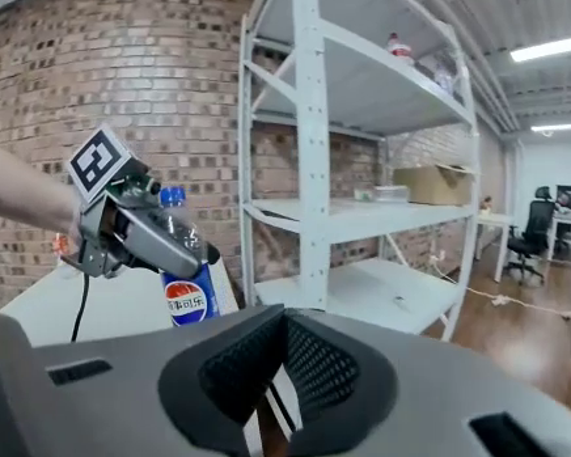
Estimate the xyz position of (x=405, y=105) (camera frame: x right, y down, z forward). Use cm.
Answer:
(47.3, -46.9, 61.3)

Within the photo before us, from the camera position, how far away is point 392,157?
1.22 metres

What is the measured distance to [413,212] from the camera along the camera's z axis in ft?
1.52

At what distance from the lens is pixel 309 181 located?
0.34 meters

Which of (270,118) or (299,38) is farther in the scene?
(270,118)

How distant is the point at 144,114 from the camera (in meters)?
0.67

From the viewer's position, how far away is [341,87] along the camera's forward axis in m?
0.54

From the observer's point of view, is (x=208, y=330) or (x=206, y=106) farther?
(x=206, y=106)

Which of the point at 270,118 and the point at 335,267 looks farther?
the point at 335,267

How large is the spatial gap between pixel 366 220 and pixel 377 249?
3.630 ft

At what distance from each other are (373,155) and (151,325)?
144.8cm

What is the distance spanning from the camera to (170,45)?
0.62 metres

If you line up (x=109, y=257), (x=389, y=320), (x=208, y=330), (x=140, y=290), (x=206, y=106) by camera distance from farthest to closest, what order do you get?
1. (x=206, y=106)
2. (x=389, y=320)
3. (x=140, y=290)
4. (x=109, y=257)
5. (x=208, y=330)

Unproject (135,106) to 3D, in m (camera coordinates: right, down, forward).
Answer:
(-0.664, -0.519, 0.641)

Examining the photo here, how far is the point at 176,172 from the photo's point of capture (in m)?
0.78

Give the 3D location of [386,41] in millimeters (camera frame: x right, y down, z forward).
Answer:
(533, -944, 685)

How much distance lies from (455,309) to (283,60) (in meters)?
1.64

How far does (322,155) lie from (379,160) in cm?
114.1

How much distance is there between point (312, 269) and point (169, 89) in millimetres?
955

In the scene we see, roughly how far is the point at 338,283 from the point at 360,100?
84.9 centimetres

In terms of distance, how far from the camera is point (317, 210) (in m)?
0.34

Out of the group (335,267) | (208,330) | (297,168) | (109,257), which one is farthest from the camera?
(335,267)

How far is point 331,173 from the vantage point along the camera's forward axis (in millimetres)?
1112
